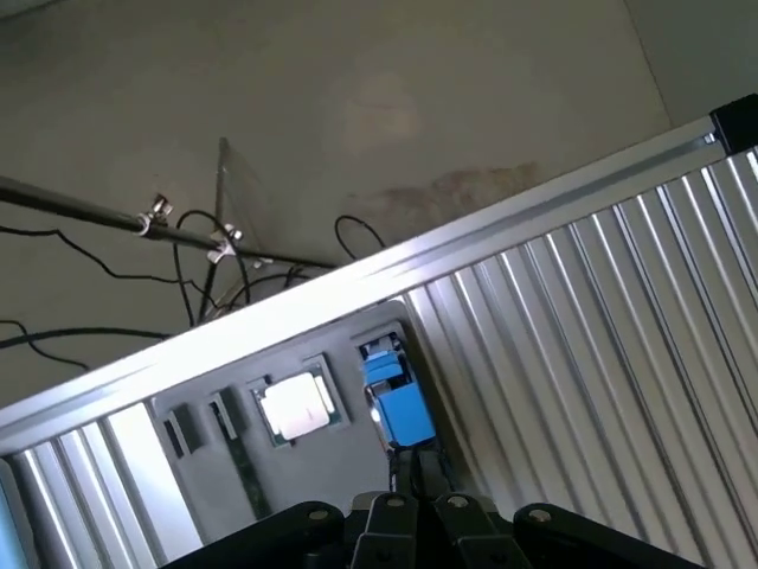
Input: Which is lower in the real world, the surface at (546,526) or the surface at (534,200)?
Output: the surface at (534,200)
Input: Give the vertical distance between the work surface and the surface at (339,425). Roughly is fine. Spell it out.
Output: two centimetres
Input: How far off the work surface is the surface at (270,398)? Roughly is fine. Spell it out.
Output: two centimetres
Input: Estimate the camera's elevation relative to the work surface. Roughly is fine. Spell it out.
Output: thirty-seven centimetres
